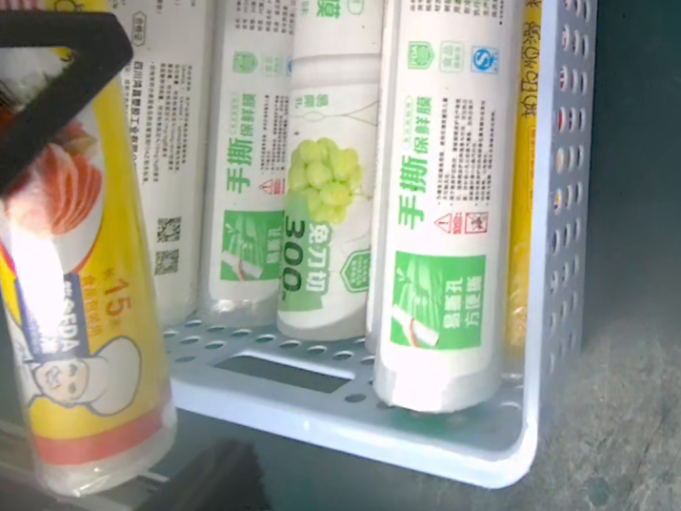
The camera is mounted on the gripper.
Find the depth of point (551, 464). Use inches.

12.0 in.

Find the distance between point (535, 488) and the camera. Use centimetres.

31.1 cm.

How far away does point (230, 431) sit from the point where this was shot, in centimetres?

42.3 cm.

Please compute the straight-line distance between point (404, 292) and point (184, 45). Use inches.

6.0 in.

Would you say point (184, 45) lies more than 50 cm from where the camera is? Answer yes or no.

No.

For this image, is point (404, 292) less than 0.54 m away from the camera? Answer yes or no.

Yes.

